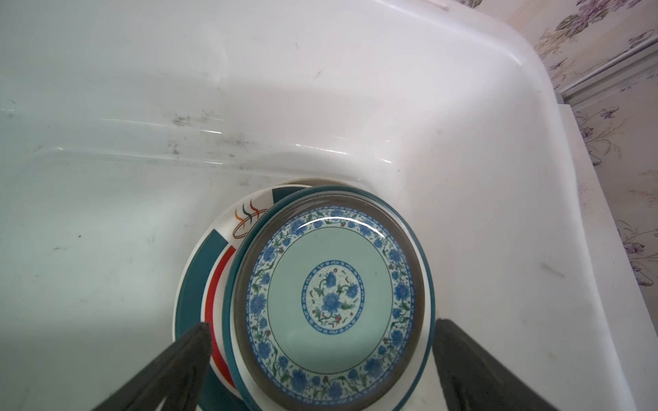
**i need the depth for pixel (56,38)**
128 millimetres

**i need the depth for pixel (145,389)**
62 millimetres

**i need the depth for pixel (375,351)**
190 millimetres

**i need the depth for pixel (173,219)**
194 millimetres

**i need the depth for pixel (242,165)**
220 millimetres

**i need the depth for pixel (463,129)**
204 millimetres

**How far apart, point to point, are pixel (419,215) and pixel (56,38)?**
300 millimetres

